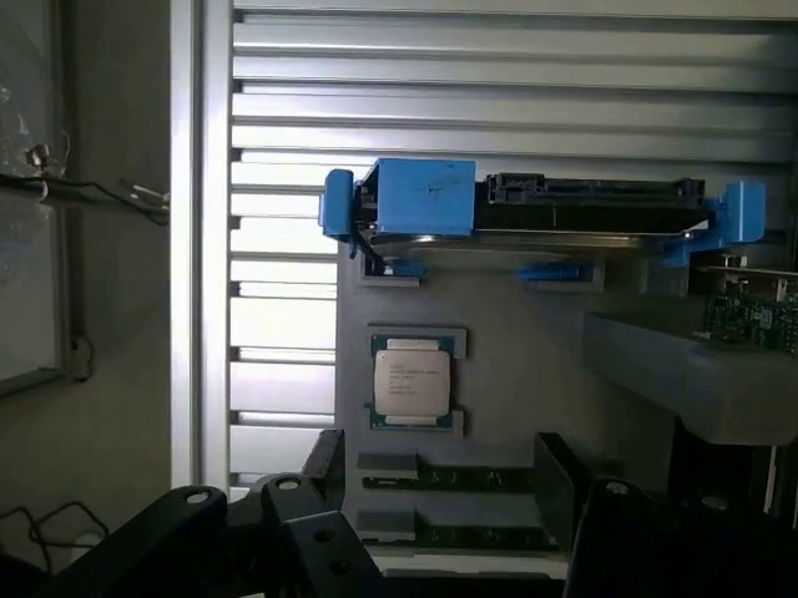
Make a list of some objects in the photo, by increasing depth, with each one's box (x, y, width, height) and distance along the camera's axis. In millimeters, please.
gray plastic block: [584, 314, 214, 132]; 148 mm
green circuit board: [704, 293, 94, 63]; 232 mm
gray plastic block: [357, 452, 61, 28]; 275 mm
gray plastic block: [367, 324, 101, 36]; 276 mm
gray plastic block: [355, 511, 61, 31]; 278 mm
green circuit board: [363, 461, 171, 32]; 278 mm
gray plastic block: [363, 405, 102, 34]; 279 mm
green circuit board: [364, 515, 193, 37]; 288 mm

